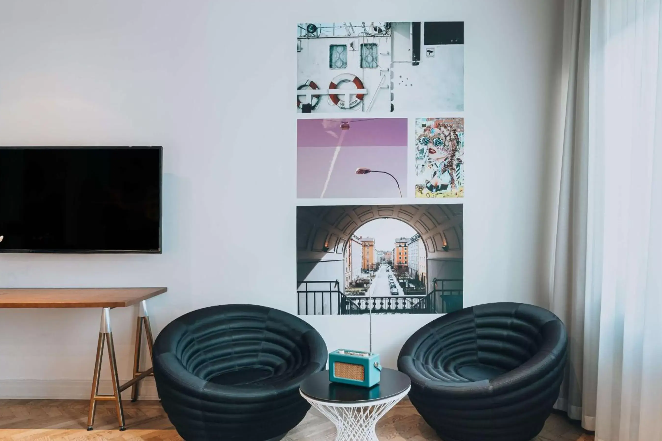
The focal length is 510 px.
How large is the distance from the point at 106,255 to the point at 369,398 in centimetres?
247

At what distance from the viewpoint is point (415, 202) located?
3700 millimetres

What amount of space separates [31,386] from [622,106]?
4.36m

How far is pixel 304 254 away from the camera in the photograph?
12.3 ft

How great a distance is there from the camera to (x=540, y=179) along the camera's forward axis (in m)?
3.69

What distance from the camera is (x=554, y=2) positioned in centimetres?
367

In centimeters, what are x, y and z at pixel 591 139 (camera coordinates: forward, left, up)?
(311, -160, 50)

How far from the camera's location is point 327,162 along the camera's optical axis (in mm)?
3725

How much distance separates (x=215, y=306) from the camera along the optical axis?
3476 millimetres

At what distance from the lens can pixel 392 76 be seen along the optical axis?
3718 millimetres

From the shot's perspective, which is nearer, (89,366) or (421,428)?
(421,428)

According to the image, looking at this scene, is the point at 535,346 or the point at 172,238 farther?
the point at 172,238

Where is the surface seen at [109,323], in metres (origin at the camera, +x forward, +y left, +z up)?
(3.27, 1.42, -0.66)

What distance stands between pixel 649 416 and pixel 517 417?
617 mm

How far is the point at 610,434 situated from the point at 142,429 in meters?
2.75

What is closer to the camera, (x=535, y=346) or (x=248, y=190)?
(x=535, y=346)

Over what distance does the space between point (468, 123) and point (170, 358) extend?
257 centimetres

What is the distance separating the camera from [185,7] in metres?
3.75

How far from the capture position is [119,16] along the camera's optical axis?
376 centimetres

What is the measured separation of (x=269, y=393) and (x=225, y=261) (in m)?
1.29

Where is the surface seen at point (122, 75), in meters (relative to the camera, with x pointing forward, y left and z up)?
(3.76, 1.53, 1.07)
